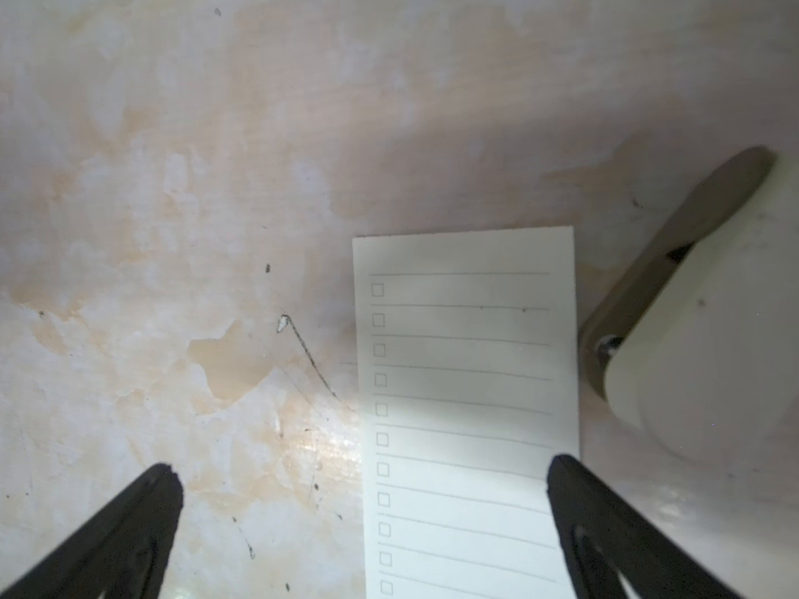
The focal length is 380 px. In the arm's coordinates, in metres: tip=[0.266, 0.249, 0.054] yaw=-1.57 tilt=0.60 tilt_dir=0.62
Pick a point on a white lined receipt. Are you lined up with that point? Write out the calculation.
White lined receipt: pixel (465, 303)
Spot straight below the gripper: (411, 422)
Gap right in the picture ≈ 0.019 m
Gap up in the picture ≈ 0.040 m
Picture right, in the arm's axes = (cos(yaw), sin(yaw)) = (cos(-1.57), sin(-1.57)) = (0.001, -1.000)
Picture up, in the arm's axes = (-sin(yaw), cos(yaw)) = (1.000, 0.001)
Move = gap right × picture right + gap up × picture up = 0.019 × (0.001, -1.000) + 0.040 × (1.000, 0.001) = (0.040, -0.019) m
Goal = tip + move = (0.266, 0.249) + (0.040, -0.019) = (0.306, 0.230) m
Length of the move = √(0.040² + (-0.019)²) = 0.044 m
Lined up (within 0.02 m)? 0.044 ≥ 0.02, so no
